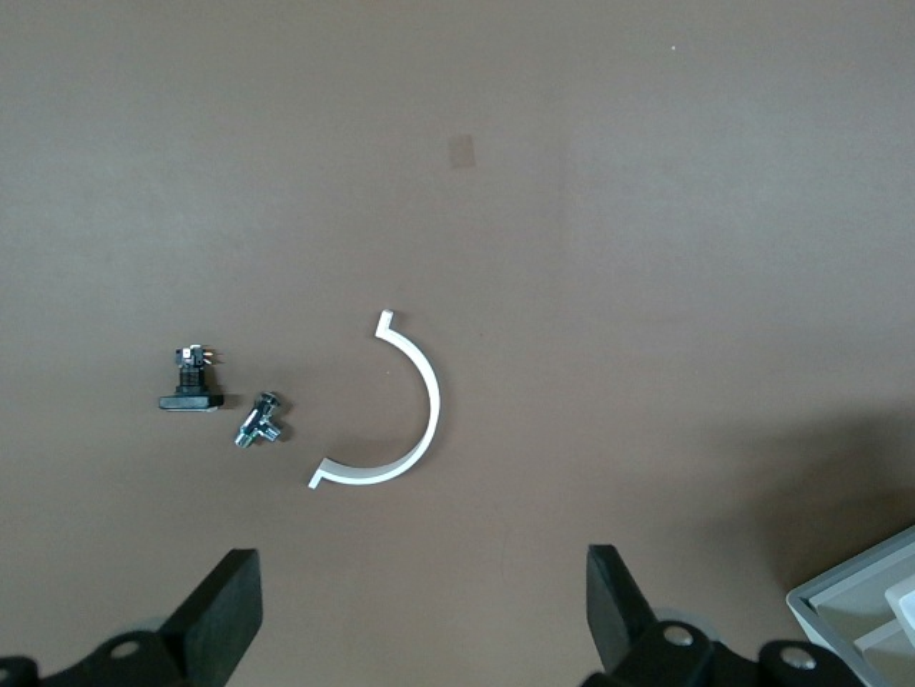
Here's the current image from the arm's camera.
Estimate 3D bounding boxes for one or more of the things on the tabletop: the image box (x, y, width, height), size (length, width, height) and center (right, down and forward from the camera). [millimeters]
1. silver metal connector: [234, 392, 48, 56]; [49, 41, 19]; [-198, 76, 555] mm

